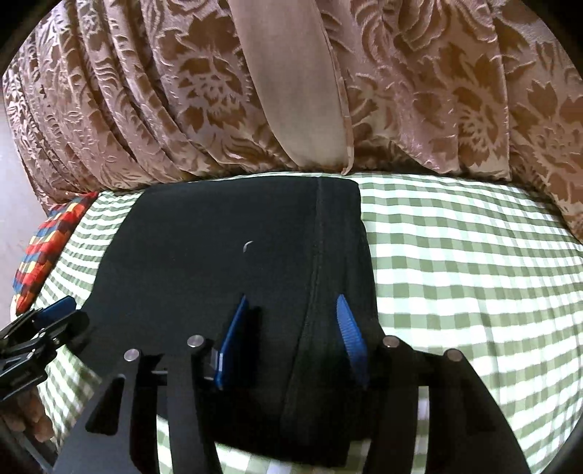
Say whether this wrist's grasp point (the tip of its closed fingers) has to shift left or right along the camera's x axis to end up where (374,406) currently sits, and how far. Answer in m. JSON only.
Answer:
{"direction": "right", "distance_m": 0.025}

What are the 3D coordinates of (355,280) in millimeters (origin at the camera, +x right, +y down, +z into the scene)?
(41, 23, 138)

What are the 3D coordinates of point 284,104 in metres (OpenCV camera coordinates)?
(-0.009, -0.169, 0.234)

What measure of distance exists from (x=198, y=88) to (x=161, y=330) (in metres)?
0.298

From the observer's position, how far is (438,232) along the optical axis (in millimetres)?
208

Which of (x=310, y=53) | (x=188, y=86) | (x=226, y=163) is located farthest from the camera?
(x=226, y=163)

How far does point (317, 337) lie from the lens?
4.50 inches

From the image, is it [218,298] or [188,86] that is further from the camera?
[188,86]

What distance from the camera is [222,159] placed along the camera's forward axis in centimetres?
35.4

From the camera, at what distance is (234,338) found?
0.293 feet

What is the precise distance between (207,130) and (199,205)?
0.184m

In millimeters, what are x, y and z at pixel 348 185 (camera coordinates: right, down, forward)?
(48, -49, 178)

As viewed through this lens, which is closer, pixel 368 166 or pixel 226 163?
pixel 368 166

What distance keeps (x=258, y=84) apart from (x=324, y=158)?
139mm

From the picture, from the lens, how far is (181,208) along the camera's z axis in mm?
198

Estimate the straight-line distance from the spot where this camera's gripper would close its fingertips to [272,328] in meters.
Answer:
0.019

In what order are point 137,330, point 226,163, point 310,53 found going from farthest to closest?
point 226,163
point 310,53
point 137,330

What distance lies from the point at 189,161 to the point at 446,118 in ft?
1.354

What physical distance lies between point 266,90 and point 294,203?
0.161 meters

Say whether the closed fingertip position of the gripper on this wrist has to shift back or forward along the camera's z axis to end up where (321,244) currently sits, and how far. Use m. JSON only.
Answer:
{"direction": "forward", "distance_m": 0.022}

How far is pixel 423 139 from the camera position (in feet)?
0.804

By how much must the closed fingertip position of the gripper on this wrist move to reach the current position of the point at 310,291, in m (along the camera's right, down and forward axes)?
(0.011, -0.008, 0.004)

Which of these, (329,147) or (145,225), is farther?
(329,147)

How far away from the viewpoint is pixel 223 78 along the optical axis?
0.225m

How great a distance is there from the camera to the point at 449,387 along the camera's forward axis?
0.049 m

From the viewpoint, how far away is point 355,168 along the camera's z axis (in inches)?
12.11

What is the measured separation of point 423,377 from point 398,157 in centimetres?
30.1
